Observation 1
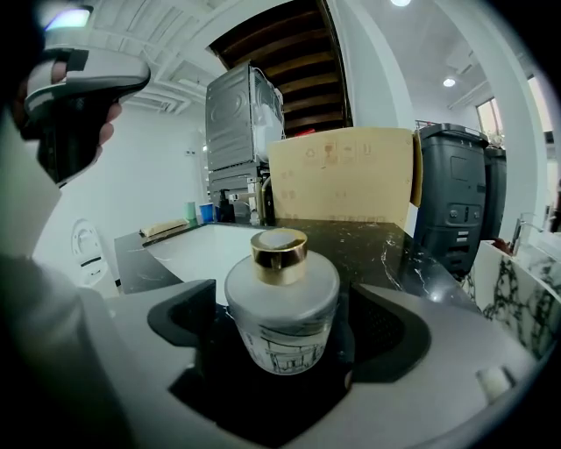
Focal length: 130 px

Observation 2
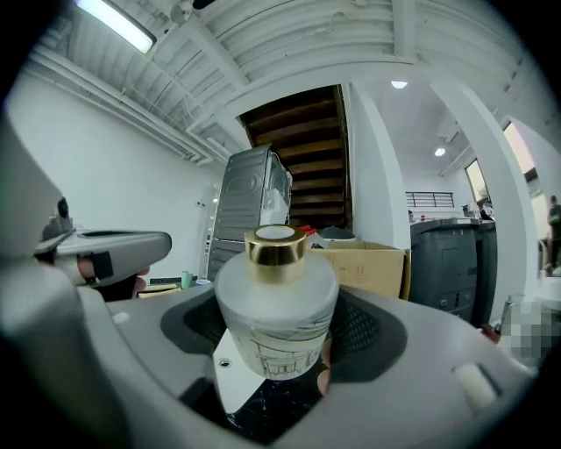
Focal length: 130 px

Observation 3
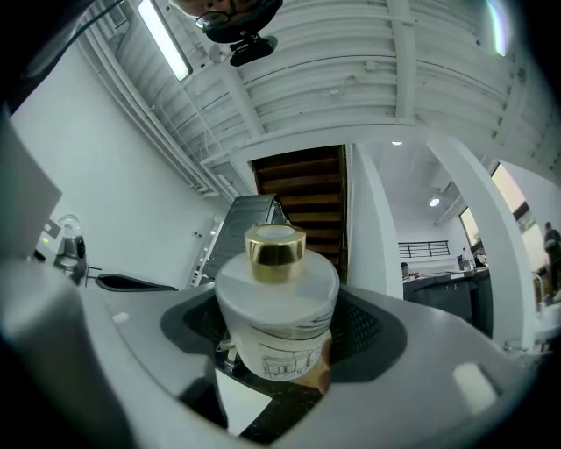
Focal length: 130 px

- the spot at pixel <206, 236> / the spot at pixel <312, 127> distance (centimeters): 256.4
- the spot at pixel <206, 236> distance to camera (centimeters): 246.3
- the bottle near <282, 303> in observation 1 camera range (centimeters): 7.7
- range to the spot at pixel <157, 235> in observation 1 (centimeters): 38.6
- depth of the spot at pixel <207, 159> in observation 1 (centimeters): 93.5
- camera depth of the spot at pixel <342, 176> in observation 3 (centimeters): 151.4
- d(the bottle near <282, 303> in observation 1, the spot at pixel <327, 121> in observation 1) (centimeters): 216.5
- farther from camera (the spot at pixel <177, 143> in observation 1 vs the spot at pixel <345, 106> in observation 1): spot at pixel <177, 143> in observation 1
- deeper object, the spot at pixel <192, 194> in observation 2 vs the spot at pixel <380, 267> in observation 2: spot at pixel <192, 194> in observation 2
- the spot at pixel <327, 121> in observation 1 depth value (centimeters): 154.1
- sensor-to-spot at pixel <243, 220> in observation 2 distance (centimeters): 95.8
